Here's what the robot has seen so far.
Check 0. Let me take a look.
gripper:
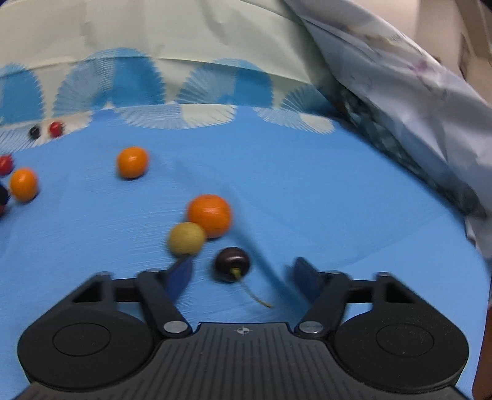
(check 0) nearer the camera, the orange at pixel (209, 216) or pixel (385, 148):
The orange at pixel (209, 216)
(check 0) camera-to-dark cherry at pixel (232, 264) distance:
5.6 in
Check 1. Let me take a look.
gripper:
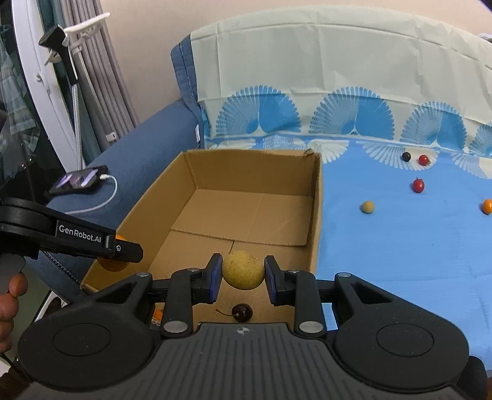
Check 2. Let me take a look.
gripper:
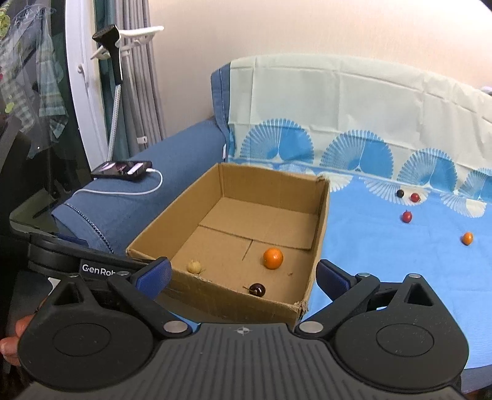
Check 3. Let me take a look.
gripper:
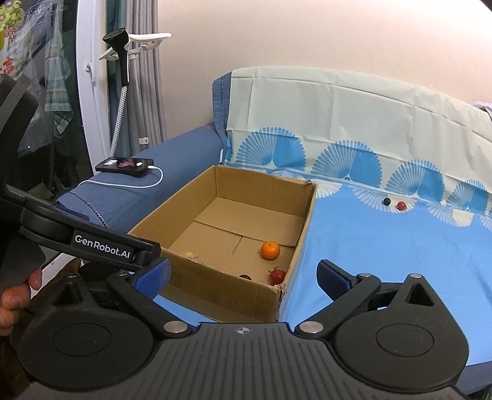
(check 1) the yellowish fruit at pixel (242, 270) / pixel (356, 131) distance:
25.7 in
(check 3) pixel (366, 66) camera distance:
28.4 in
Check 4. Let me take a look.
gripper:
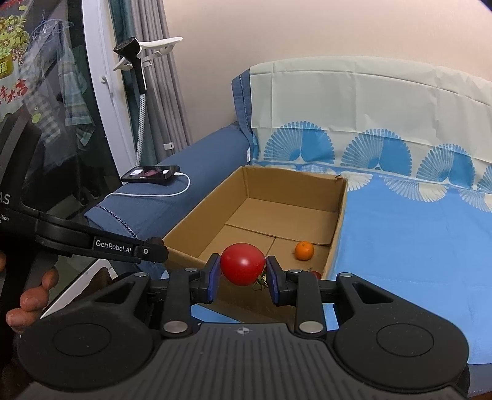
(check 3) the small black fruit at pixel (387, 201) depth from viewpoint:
26.7 in
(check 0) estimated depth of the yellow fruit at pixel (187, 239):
5.9 in
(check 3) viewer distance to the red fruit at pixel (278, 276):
15.7 in
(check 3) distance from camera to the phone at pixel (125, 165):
20.8 in
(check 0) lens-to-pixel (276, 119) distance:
19.9 in
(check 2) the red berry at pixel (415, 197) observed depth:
23.4 in
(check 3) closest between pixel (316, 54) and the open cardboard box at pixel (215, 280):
The open cardboard box at pixel (215, 280)
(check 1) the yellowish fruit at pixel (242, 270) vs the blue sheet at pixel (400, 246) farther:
The blue sheet
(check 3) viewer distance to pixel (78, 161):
51.6 in
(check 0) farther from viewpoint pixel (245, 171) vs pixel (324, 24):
Pixel (324, 24)
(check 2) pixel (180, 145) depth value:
26.5 in
